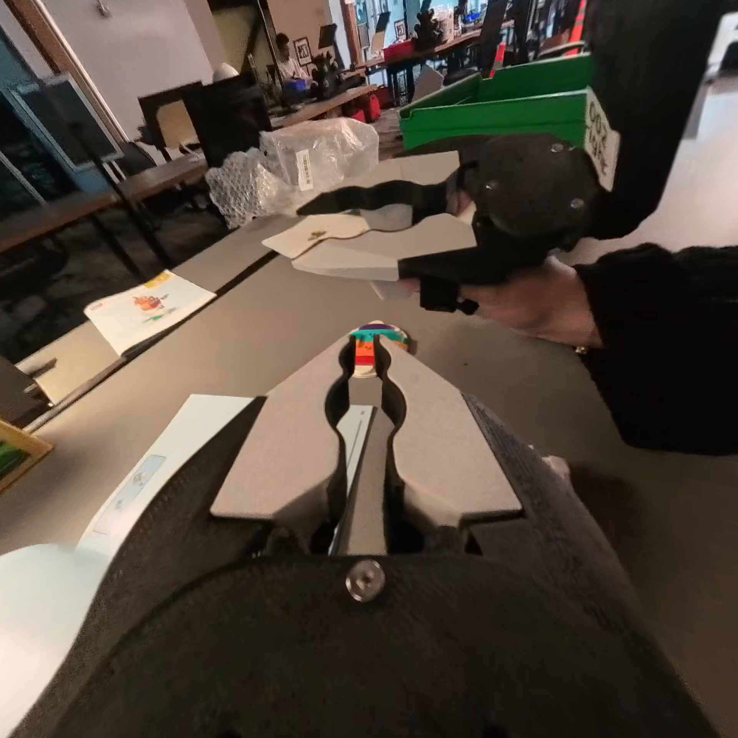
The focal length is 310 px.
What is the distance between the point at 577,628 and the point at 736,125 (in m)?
0.75

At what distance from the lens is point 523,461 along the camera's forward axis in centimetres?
7.5

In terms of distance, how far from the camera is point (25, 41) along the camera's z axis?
12.142 feet

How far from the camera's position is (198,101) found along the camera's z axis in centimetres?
149.1

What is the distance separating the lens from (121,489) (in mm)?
220

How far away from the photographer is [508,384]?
0.701ft

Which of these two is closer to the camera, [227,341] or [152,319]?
[227,341]

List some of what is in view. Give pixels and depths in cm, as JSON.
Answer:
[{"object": "matte grey table", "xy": [255, 331], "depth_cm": 32.5}]

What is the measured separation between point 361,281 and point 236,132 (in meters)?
1.92

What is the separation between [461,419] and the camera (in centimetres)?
8.7

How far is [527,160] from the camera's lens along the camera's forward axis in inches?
6.49

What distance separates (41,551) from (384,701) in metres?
0.23

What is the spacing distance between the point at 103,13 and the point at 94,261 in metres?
4.22

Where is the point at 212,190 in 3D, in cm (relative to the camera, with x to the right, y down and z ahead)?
(-24.8, -28.4, 49.1)

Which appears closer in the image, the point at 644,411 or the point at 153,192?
the point at 644,411

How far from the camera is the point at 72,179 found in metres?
4.75

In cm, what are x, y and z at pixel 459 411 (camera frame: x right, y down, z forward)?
(2.7, 1.2, 9.1)

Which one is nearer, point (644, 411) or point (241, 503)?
point (241, 503)
